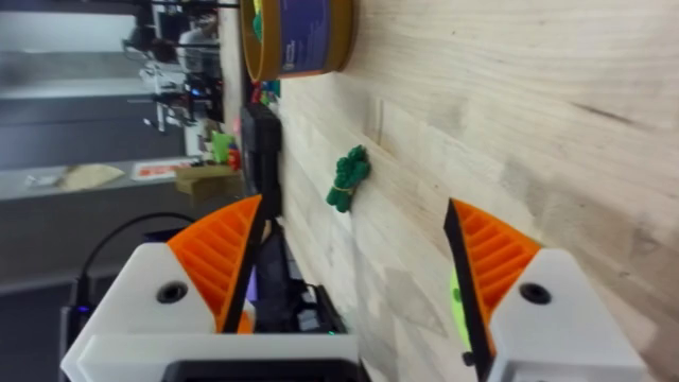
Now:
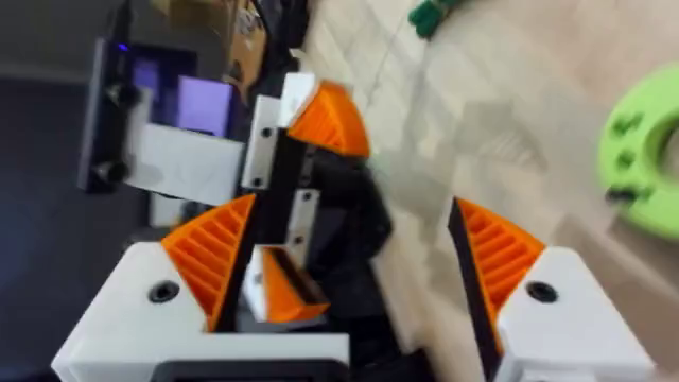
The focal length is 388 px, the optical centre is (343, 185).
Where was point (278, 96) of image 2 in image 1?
[275, 258]
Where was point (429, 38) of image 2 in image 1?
[350, 211]
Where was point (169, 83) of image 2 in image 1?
hidden
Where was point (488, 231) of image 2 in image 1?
on the gripper
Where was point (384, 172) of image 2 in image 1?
[354, 331]
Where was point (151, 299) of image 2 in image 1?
on the gripper
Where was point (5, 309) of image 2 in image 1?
out of view
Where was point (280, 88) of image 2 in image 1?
[275, 252]
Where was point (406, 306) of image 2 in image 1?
out of view
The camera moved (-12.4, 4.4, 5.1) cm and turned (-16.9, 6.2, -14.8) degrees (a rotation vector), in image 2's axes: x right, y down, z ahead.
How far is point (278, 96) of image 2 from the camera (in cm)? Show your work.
Match in image 1: (275, 258)
Lens distortion: small
With the camera's turn undone = (275, 258) rotated by (16.9, -6.2, 14.8) degrees = (229, 118)
Parallax in x = 229 - 278 = -49 px
Pixels from centre = 229 - 343 = -114 px
Depth = (focal length × move right - pixels from centre × move ahead) / parallax = (388 × (-12.4) - (-114) × 5.1) / (-49) = (-4811.2 - (-581.4)) / (-49) = -4229.8 / (-49) = 86.3 cm
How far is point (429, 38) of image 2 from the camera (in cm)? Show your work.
Match in image 1: (350, 211)
Lens distortion: small
With the camera's turn undone = (350, 211) rotated by (16.9, -6.2, 14.8) degrees = (316, 91)
Parallax in x = 316 - 429 = -113 px
Pixels from centre = 316 - 343 = -27 px
Depth = (focal length × move right - pixels from centre × move ahead) / parallax = (388 × (-12.4) - (-27) × 5.1) / (-113) = (-4811.2 - (-137.7)) / (-113) = -4673.5 / (-113) = 41.4 cm
